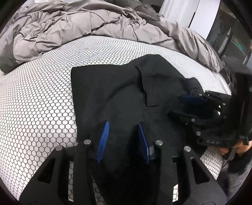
| proximity winner the white honeycomb-patterned bed located at x=39, y=97 vs the crumpled grey duvet located at x=78, y=27 | The white honeycomb-patterned bed |
| 3D distance between the crumpled grey duvet located at x=78, y=27 and the white honeycomb-patterned bed located at x=39, y=97 | 43.9cm |
| estimated depth of pixel x=74, y=24 | 35.8cm |
| Euclidean pixel x=48, y=129–pixel x=118, y=181 | 13.8cm |
| pixel x=97, y=114 depth | 15.1cm |
| pixel x=48, y=129 distance from viewpoint | 12.5cm |
